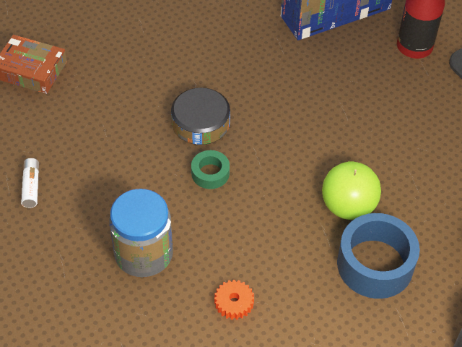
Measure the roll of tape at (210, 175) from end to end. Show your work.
Real size ≈ 5.7 cm
Edges: (210, 150), (210, 189)
Apparent size = 189 − 150 = 39 px
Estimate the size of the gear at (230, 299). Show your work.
Real size ≈ 4.9 cm
Edges: (214, 299), (253, 299)
Apparent size = 253 − 214 = 39 px
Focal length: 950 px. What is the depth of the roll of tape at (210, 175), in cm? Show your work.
Distance = focal length × real size ÷ apparent size = 950 × 5.7 ÷ 39 = 138.8 cm
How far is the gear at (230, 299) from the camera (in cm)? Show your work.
Distance = focal length × real size ÷ apparent size = 950 × 4.9 ÷ 39 = 119.4 cm
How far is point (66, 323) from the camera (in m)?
1.20
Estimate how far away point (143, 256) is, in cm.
119.6
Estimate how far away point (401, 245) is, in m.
1.25
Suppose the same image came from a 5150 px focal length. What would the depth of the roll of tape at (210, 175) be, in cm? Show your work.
Distance = focal length × real size ÷ apparent size = 5150 × 5.7 ÷ 39 = 752.7 cm
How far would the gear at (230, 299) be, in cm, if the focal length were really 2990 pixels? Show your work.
Distance = focal length × real size ÷ apparent size = 2990 × 4.9 ÷ 39 = 375.7 cm
